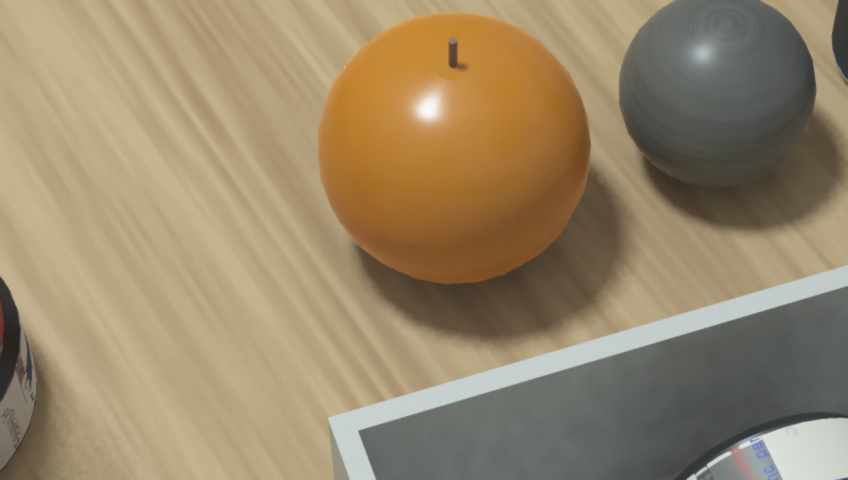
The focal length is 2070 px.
farther from camera (pixel column 101, row 146 vs pixel column 823, row 334) - Pixel column 101, row 146
camera range to the ball located at column 717, row 90 - 0.598 meters
pixel column 383, row 384 depth - 0.602 meters
pixel column 202, row 167 camera depth - 0.651 meters
pixel column 435, row 255 depth estimate - 0.583 meters
pixel column 517, row 92 range from camera - 0.575 meters
depth reading for pixel column 414, row 6 - 0.690 meters
